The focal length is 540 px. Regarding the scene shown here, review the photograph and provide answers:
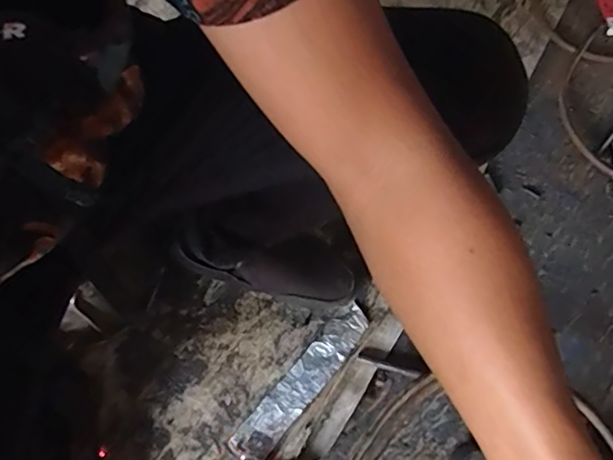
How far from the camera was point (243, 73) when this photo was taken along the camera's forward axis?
0.840 ft

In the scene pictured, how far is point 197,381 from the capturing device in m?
0.71

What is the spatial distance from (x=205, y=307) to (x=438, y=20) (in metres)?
0.49

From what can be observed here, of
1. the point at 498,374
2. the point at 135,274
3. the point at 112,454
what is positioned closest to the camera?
the point at 498,374

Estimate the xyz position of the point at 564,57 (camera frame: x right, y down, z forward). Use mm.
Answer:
(425, -285, 896)

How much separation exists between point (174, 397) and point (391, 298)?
499mm

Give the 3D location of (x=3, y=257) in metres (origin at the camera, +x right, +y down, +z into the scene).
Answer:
(-0.180, 0.016, 0.320)

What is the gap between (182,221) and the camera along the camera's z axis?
67.0cm

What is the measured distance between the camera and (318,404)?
69.8 centimetres

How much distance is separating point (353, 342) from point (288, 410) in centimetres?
12.2

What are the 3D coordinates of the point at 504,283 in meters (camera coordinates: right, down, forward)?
(0.094, 0.026, 0.260)

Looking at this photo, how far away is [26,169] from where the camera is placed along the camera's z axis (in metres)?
0.29

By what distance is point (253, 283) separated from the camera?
2.321ft

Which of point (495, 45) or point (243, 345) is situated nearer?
point (495, 45)

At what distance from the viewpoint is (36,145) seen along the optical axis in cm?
28.7

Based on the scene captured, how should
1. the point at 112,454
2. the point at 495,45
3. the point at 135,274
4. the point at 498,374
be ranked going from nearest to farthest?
1. the point at 498,374
2. the point at 495,45
3. the point at 112,454
4. the point at 135,274

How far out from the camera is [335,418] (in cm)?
69.0

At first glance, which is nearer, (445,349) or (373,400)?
(445,349)

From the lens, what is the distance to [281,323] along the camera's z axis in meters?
0.74

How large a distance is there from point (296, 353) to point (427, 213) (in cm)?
49.9

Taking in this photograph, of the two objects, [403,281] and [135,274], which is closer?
[403,281]

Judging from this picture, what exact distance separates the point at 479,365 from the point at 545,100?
2.354ft
